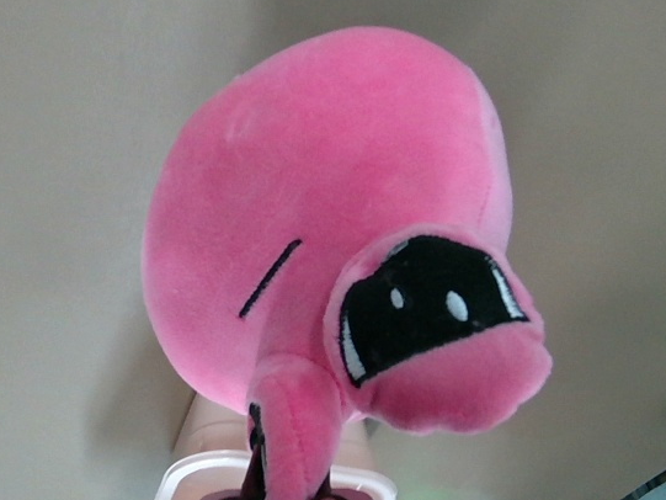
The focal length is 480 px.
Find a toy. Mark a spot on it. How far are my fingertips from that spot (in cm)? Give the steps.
Where the fingertips would meet: at (291, 467), depth ≈ 16.4 cm
Toy: at (333, 230), depth ≈ 16.6 cm
Forward = object depth - fingertip depth = 16.6 - 16.4 = 0.2 cm
Right of the fingertips ≈ 1.4 cm
Down from the fingertips ≈ -8.2 cm
Distance = sqrt(forward^2 + right^2 + down^2) = sqrt(0.2^2 + 1.4^2 + (-8.2)^2) = 8.3 cm
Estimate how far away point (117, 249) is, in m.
0.439
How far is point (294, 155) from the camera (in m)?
0.174
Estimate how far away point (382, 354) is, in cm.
13.7
